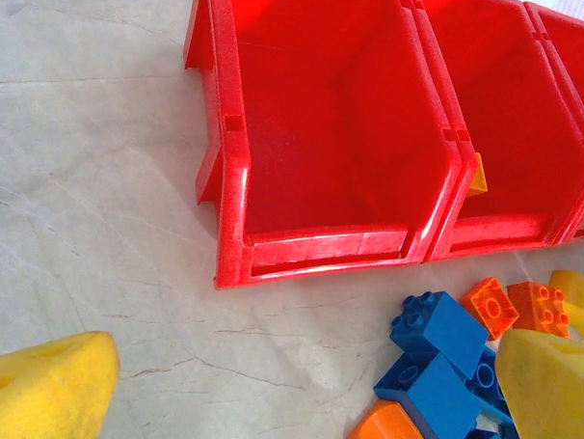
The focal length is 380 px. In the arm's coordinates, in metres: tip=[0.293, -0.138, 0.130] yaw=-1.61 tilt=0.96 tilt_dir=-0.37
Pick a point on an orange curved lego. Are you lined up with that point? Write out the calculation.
Orange curved lego: at (386, 420)
Where the gripper would land if lowered straight down: (210, 367)
Error right in the picture ≈ 0.091 m
Error up in the picture ≈ -0.026 m
Picture right, in the arm's axes = (cos(yaw), sin(yaw)) = (cos(-1.61), sin(-1.61)) = (-0.039, -0.999)
Picture up, in the arm's axes = (-sin(yaw), cos(yaw)) = (0.999, -0.039)
Move = error right * picture right + error up * picture up = 0.091 * (-0.039, -0.999) + (-0.026) * (0.999, -0.039) = (-0.030, -0.090) m
Target = tip + move = (0.293, -0.138) + (-0.030, -0.090) = (0.263, -0.228) m
Distance to move = sqrt((-0.030)^2 + (-0.090)^2) = 0.095 m
Lined up (within 0.02 m)? 0.095 >= 0.02, so no
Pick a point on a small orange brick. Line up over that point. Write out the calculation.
Small orange brick: at (487, 303)
Where the gripper would land if lowered straight down: (210, 367)
Error right in the picture ≈ 0.178 m
Error up in the picture ≈ 0.039 m
Picture right, in the arm's axes = (cos(yaw), sin(yaw)) = (cos(-1.61), sin(-1.61)) = (-0.039, -0.999)
Picture up, in the arm's axes = (-sin(yaw), cos(yaw)) = (0.999, -0.039)
Move = error right * picture right + error up * picture up = 0.178 * (-0.039, -0.999) + 0.039 * (0.999, -0.039) = (0.032, -0.179) m
Target = tip + move = (0.293, -0.138) + (0.032, -0.179) = (0.325, -0.317) m
Distance to move = sqrt(0.032^2 + (-0.179)^2) = 0.182 m
Lined up before the move (within 0.02 m)? 0.182 >= 0.02, so no
